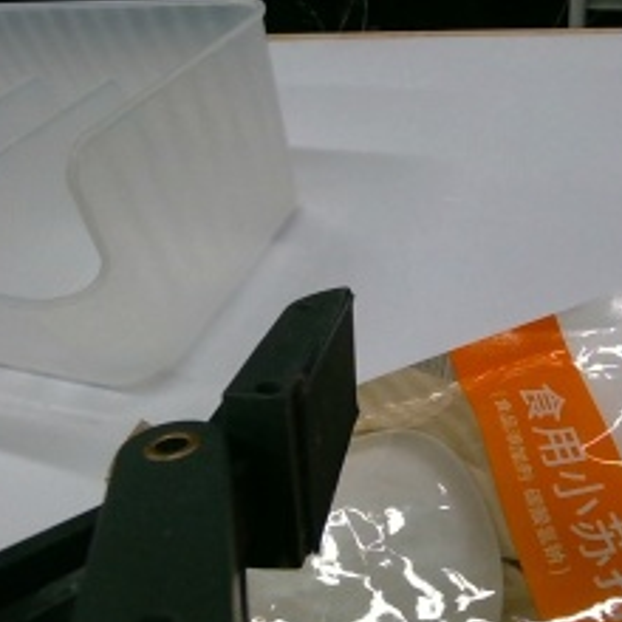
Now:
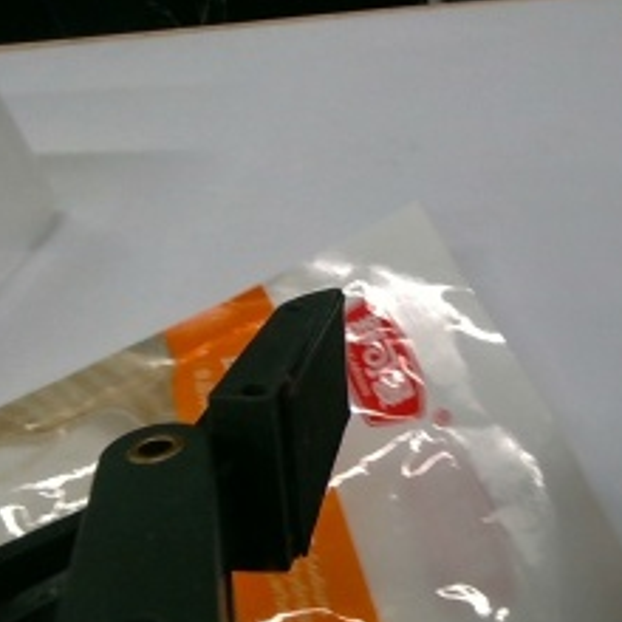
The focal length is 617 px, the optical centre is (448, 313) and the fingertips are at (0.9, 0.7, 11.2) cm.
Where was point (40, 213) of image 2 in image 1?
[286, 207]
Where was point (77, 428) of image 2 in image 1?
[374, 445]
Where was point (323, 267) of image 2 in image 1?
out of view
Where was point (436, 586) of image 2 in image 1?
out of view
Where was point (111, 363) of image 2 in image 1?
[396, 378]
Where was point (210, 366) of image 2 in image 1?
[508, 396]
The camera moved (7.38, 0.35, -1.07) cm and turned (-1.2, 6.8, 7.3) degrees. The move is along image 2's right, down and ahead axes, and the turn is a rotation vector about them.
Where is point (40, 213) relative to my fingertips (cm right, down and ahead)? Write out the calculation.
Match in image 1: (286, 207)
Lens distortion: small
Without the rotation = (286, 207) rotated by (1.2, -6.8, -7.3) degrees = (190, 216)
Disparity in x = 190 - 40 = 150 px
Pixels from centre = 190 - 448 = -258 px
Depth = (focal length * move right - pixels from centre * move ahead) / disparity = (617 * 7.38 - (-258) * (-1.07)) / 150 = (4553.46 - 276.06) / 150 = 4277.4 / 150 = 28.5 cm
Right of the camera ≈ -19.0 cm
Down from the camera ≈ -4.7 cm
From the fingertips = (right, down, depth) - fingertips = (-19.0, -4.7, 28.5) - (0.9, 0.7, 11.2) = (-19.9, -5.4, 17.3) cm
Would closing now pinch that exact spot? no
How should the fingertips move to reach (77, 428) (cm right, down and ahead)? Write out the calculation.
Match in image 1: (374, 445)
Lens distortion: small
Without the rotation = (374, 445) rotated by (1.2, -6.8, -7.3) degrees = (316, 447)
Disparity in x = 316 - 77 = 239 px
Pixels from centre = 316 - 448 = -132 px
Depth = (focal length * move right - pixels from centre * move ahead) / disparity = (617 * 7.38 - (-132) * (-1.07)) / 239 = (4553.46 - 141.24) / 239 = 4412.22 / 239 = 18.5 cm
Right of the camera = (x - centre x) * depth / focal length = (77 - 448) * 18.5 / 617 = -11.1 cm
Down from the camera = (y - centre y) * depth / focal length = (428 - 313) * 18.5 / 617 = 3.4 cm
From the fingertips = (right, down, depth) - fingertips = (-11.1, 3.4, 18.5) - (0.9, 0.7, 11.2) = (-12.0, 2.7, 7.3) cm
Would closing now pinch that exact spot? no
